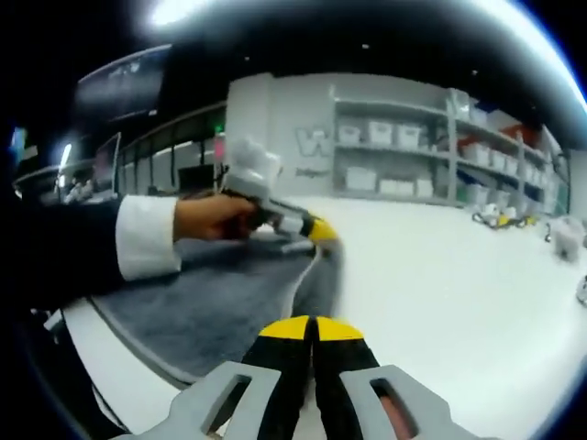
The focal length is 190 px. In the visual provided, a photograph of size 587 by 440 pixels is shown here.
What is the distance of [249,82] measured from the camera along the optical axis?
2.30 metres

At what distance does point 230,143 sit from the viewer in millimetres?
2597

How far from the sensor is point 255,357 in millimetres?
69

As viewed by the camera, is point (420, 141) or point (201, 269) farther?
point (420, 141)

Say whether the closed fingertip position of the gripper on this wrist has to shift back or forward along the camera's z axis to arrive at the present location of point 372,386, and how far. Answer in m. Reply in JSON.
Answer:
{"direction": "back", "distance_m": 0.075}

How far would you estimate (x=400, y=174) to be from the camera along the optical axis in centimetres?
247.9

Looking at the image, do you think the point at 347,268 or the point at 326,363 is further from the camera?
the point at 347,268

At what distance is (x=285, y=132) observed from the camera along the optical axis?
103.68 inches

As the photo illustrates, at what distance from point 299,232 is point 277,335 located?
0.20 meters

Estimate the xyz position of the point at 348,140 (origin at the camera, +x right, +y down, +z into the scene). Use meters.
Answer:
(0.503, -1.037, 2.100)

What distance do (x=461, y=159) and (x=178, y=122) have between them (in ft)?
17.32

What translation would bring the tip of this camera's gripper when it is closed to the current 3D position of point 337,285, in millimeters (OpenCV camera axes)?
(27, 14, 100)

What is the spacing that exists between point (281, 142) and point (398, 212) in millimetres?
2414

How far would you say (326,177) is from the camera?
2728mm

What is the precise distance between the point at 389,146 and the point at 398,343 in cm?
214.6

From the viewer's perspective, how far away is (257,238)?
0.40 meters

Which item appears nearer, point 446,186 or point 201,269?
point 201,269

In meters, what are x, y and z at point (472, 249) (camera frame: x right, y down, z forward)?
(0.377, 0.048, 0.318)

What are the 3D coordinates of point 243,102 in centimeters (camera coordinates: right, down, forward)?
(-93.8, -192.1, 240.4)

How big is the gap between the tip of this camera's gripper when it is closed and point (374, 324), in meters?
0.07

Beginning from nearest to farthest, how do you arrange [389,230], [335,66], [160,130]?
1. [389,230]
2. [335,66]
3. [160,130]

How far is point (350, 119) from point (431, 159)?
51.98 inches

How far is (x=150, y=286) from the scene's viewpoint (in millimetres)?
199

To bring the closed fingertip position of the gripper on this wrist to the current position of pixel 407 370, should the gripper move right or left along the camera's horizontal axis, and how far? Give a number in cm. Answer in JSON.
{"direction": "right", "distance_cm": 6.5}

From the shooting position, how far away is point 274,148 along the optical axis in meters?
2.72

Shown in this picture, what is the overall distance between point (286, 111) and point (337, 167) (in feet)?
3.79

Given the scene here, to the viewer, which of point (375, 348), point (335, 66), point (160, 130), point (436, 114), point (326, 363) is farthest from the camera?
point (160, 130)
